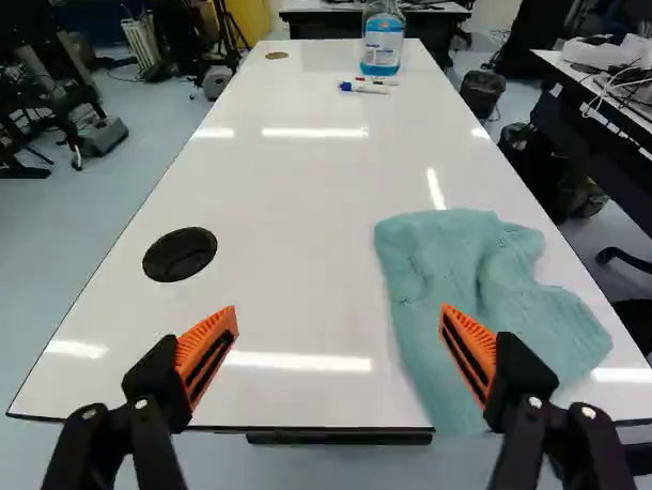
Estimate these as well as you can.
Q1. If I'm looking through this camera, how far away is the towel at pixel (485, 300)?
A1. Somewhere near 0.253 meters.

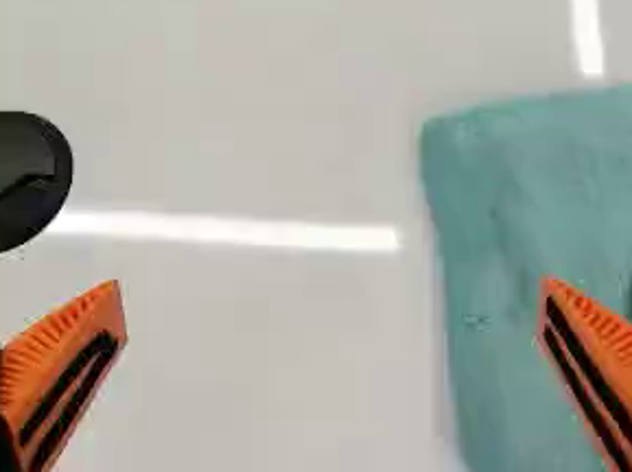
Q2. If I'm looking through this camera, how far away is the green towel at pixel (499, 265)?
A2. Somewhere near 0.273 meters.

